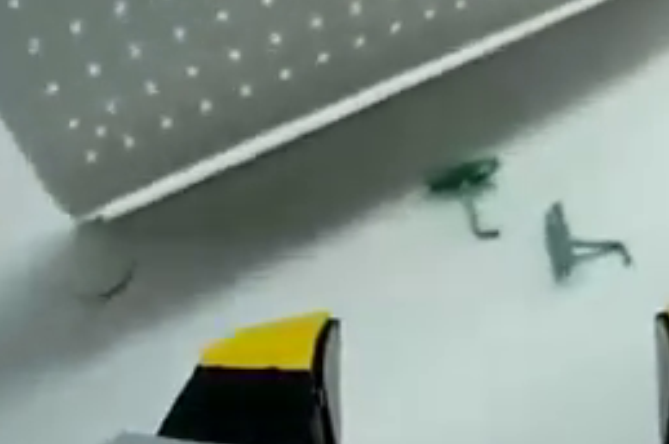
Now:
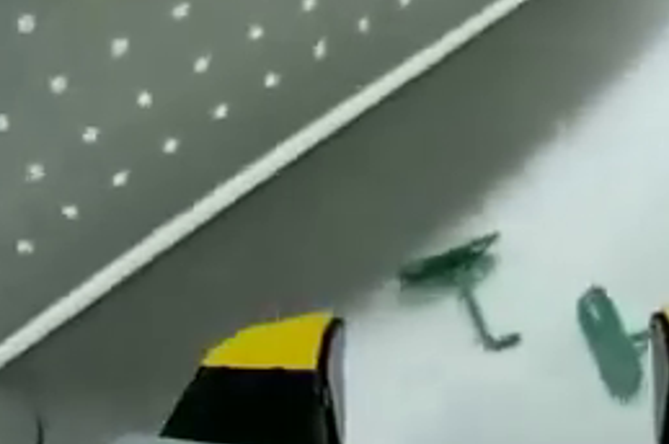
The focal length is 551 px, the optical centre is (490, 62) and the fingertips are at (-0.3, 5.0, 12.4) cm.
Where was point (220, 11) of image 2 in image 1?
[294, 4]
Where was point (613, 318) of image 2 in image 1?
[563, 224]
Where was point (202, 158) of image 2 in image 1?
[268, 104]
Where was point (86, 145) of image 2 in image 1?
[188, 78]
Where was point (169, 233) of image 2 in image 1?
[241, 152]
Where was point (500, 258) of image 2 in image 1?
[498, 182]
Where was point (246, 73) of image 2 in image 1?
[307, 50]
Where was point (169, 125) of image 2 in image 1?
[246, 76]
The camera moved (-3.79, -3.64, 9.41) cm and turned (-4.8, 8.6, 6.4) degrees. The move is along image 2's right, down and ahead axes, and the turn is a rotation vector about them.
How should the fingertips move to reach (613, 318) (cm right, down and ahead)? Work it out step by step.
Same point in image 1: (563, 224)
Lens distortion: too large to triangulate
Depth ~ 19.0 cm
Right of the camera ~ 4.7 cm
Down from the camera ~ 9.8 cm
Offset = (right, down, depth) - fingertips = (4.7, 9.8, 19.0) - (-0.3, 5.0, 12.4) = (5.0, 4.8, 6.6) cm
Is that point where the fingertips would close? no
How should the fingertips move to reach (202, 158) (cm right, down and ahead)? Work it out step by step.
Same point in image 1: (268, 104)
Lens distortion: too large to triangulate
Depth ~ 20.8 cm
Right of the camera ~ -12.2 cm
Down from the camera ~ 4.1 cm
Offset = (right, down, depth) - fingertips = (-12.2, 4.1, 20.8) - (-0.3, 5.0, 12.4) = (-11.9, -0.9, 8.4) cm
Is that point where the fingertips would close? no
